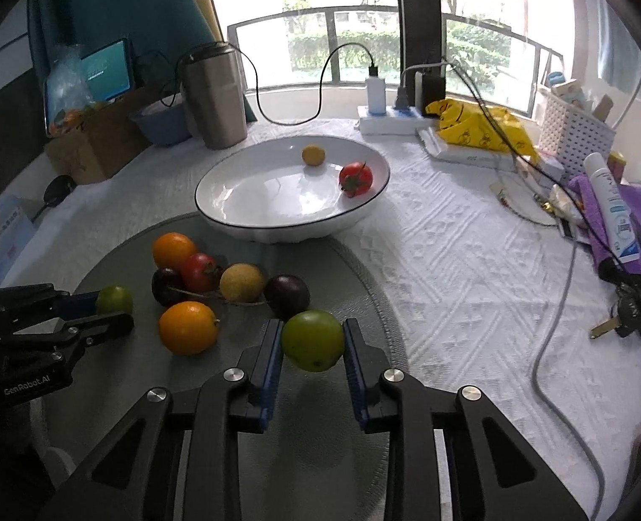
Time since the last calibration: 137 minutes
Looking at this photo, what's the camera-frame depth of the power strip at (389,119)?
Around 12.7 inches.
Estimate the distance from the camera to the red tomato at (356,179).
Around 8.1 inches.
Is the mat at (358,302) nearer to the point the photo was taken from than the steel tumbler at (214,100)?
Yes.
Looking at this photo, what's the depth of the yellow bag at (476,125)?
Around 9.2 inches.
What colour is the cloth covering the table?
White
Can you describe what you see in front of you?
I see a table with a white cloth, where small fruits sit on a round grey mat and in a shallow dish, with black gripper jaws in the foreground and cables and household items near a window.
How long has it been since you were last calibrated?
It has been 137 minutes since my last calibration.
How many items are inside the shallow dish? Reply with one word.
Two
